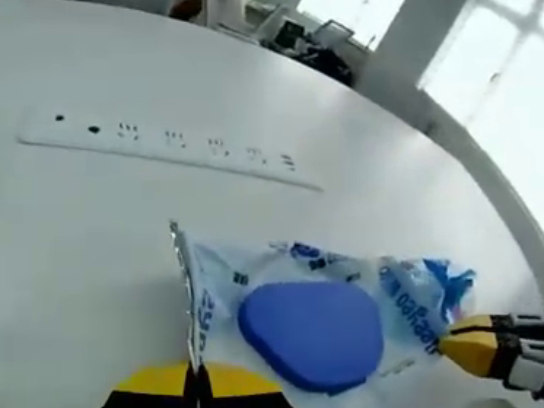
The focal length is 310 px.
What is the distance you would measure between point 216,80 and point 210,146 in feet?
0.641

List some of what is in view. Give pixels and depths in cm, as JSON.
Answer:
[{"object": "white table", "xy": [50, 226], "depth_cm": 17.1}, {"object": "white power strip", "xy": [166, 139], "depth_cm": 30.1}]

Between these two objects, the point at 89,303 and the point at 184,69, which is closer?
the point at 89,303

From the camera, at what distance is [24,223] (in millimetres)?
159

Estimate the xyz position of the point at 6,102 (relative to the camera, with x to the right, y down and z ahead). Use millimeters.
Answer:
(-254, -106, 209)

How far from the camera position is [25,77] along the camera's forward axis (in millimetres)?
244

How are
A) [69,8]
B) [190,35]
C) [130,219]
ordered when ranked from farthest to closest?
[190,35], [69,8], [130,219]

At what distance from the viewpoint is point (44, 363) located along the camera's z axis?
118 millimetres

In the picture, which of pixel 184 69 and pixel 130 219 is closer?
pixel 130 219

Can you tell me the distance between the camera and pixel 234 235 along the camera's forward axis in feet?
0.862

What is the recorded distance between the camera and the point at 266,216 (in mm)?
304

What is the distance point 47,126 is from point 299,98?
0.509 m

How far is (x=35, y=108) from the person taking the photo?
8.91 inches

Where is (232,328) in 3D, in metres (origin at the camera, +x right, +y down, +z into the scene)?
(-0.021, 0.072, 0.167)

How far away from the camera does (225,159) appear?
1.081ft

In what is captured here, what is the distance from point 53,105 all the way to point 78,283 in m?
0.197

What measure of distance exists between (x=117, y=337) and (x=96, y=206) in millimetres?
102

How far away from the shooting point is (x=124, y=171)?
241mm
